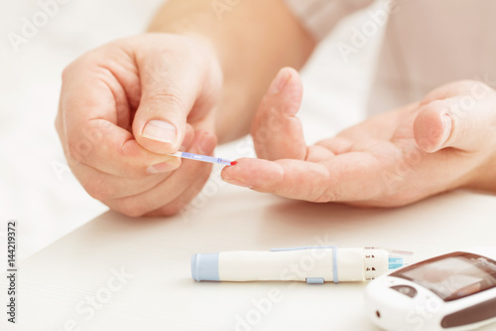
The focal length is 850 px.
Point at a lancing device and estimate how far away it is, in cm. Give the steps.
Location: (299, 264)
Edges: (191, 268), (412, 260)
Size in pixels = sqrt((412 - 191)^2 + (268 - 260)^2) = 221 px
True size: about 10.3 cm
Depth = focal length * true size / size in pixels = 850 * 10.3 / 221 = 39.6 cm
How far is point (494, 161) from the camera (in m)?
0.51
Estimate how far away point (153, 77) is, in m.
0.47
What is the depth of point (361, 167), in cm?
45.8
